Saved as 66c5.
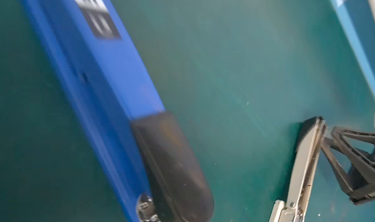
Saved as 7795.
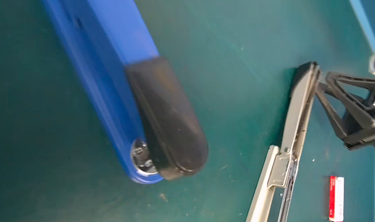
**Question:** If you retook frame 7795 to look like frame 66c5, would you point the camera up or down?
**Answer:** up

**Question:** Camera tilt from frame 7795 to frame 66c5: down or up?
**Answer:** up

